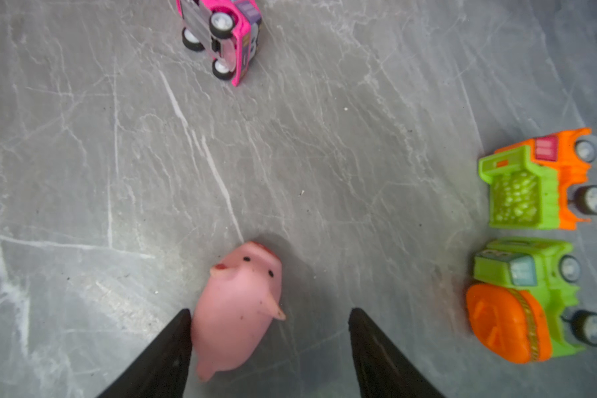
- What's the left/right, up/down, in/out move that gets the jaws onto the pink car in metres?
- left 0.019 m / up 0.105 m / forward 0.055 m
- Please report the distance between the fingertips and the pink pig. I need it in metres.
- 0.017 m
